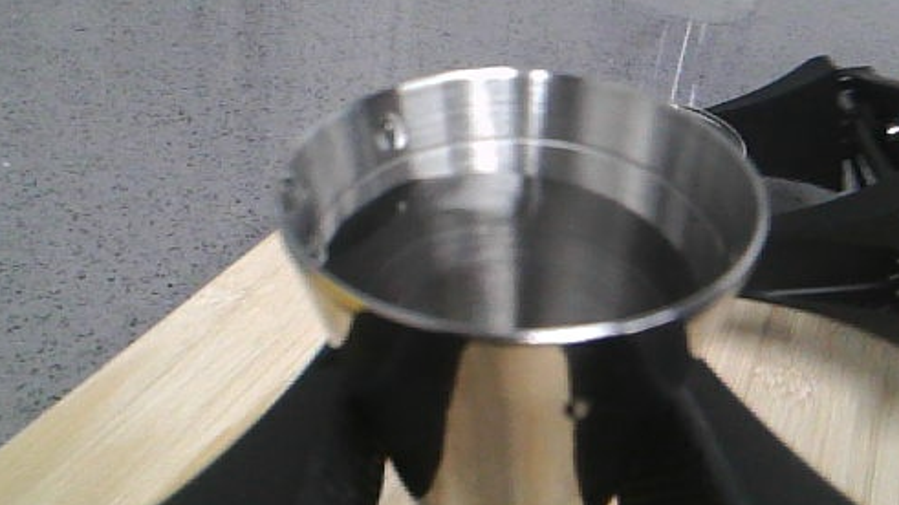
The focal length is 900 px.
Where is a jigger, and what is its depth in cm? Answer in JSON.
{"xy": [511, 235], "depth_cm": 11.0}
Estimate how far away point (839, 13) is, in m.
0.680
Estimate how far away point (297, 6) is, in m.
0.561
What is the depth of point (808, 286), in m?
0.289
